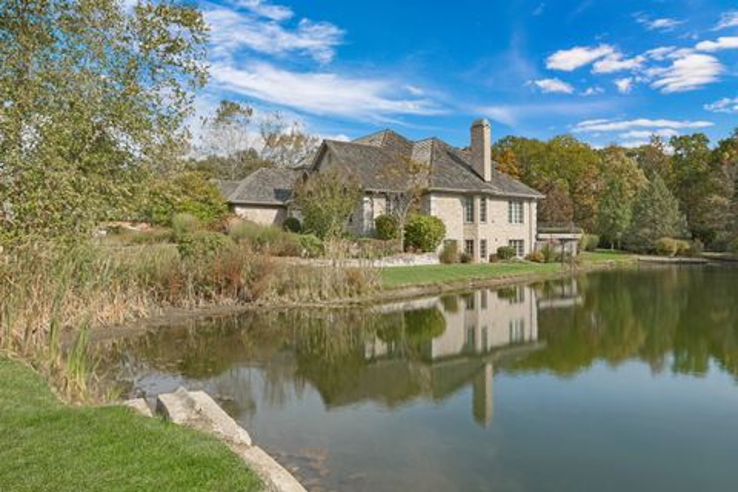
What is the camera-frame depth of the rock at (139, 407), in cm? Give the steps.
Opposite edges: (124, 400), (153, 416)
True size parallel to the image plane ≈ 38.7 cm
Size in pixels = √((153 − 124)² + (416 − 400)²) = 33 px
Focal length ≈ 570 px
Distance = focal length × true size ÷ size in pixels = 570 × 38.7 ÷ 33 = 668.5 cm
